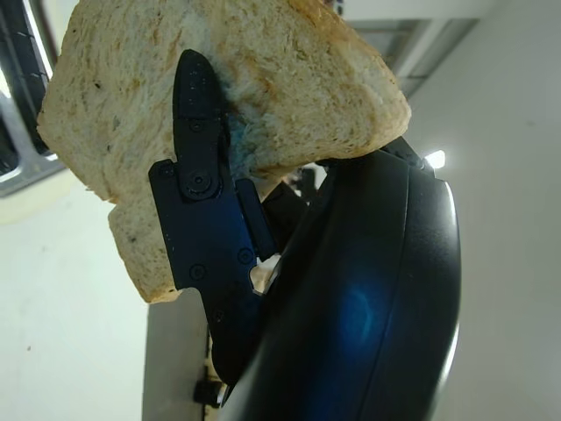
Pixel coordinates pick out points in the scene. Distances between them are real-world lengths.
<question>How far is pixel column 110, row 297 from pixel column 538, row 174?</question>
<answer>About 2.84 metres</answer>
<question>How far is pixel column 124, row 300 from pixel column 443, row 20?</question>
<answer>About 3.65 metres</answer>
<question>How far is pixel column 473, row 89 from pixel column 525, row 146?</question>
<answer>About 0.86 metres</answer>
